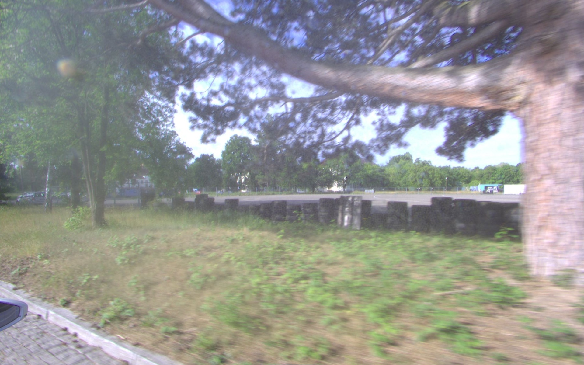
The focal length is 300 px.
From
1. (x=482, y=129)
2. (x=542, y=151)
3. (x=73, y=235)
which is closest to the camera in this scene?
(x=542, y=151)

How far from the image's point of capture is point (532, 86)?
132 inches

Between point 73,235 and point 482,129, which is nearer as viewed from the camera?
point 73,235

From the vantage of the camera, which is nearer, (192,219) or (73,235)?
(73,235)

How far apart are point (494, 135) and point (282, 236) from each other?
7.99 m

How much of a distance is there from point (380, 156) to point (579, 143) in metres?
6.96

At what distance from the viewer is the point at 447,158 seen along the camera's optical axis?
8989 mm

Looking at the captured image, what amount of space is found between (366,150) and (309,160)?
2216mm

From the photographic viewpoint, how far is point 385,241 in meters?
6.93

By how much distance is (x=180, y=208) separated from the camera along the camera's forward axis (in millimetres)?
13436

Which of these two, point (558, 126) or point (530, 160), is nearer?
point (558, 126)

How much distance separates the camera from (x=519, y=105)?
3.72 meters

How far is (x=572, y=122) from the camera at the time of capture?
10.2 feet

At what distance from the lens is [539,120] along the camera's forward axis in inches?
131

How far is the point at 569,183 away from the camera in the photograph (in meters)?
3.12

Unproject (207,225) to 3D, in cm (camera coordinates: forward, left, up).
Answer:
(1060, 300, -127)

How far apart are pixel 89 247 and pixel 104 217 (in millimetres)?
3793

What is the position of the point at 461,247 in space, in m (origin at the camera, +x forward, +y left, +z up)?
(6.37, -3.61, -1.21)

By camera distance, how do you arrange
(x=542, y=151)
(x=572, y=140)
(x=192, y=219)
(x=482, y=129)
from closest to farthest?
(x=572, y=140), (x=542, y=151), (x=482, y=129), (x=192, y=219)

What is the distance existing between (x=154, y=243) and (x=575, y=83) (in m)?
7.44

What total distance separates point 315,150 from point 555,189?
659cm

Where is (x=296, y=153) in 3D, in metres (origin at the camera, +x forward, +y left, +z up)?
(9.23, -0.13, 1.03)

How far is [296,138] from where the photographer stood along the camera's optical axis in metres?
8.81
